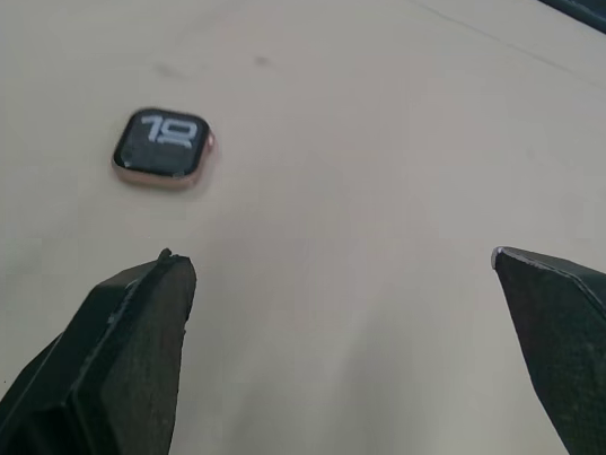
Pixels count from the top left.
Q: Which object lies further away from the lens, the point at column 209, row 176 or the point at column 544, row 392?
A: The point at column 209, row 176, by depth.
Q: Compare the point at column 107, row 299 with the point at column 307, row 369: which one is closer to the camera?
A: The point at column 107, row 299.
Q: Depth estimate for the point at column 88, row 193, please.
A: Approximately 0.160 metres.
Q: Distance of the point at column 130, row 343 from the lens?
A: Roughly 0.065 metres from the viewpoint.
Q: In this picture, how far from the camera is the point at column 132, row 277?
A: It's roughly 0.079 metres from the lens.
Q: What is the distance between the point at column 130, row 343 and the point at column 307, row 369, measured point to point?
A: About 0.087 metres, straight-line.
